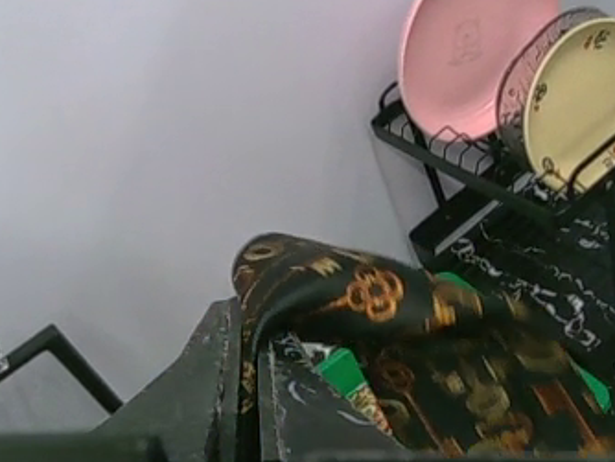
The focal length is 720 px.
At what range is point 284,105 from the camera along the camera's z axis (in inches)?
28.62

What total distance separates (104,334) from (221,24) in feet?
1.085

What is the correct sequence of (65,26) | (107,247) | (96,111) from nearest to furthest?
(65,26) → (96,111) → (107,247)

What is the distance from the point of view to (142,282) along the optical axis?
72.5cm

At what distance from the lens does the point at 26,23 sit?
1.859 feet

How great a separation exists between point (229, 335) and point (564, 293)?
780mm

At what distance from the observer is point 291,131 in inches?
29.32

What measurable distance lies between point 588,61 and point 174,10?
36.5 cm

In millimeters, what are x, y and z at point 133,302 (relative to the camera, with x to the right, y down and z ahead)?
(-180, 74, 730)

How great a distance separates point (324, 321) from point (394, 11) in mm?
671

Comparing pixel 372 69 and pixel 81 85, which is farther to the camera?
pixel 372 69

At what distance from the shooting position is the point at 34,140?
0.609 metres

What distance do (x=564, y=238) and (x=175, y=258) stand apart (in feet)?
1.560

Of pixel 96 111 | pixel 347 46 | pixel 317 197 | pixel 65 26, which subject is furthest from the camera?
pixel 317 197

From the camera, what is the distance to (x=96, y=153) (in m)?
0.643

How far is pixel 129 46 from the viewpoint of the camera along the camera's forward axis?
2.034ft

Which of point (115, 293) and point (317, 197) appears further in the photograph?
point (317, 197)

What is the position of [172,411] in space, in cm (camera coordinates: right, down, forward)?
(-1.7, 2.2, 8.7)

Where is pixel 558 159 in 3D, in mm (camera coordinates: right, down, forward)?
(221, -63, 646)

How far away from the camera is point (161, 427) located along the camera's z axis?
3.25 inches

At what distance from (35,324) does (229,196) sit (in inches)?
9.02

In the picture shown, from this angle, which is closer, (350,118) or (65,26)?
(65,26)

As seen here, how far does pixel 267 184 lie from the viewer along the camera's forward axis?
0.755 metres
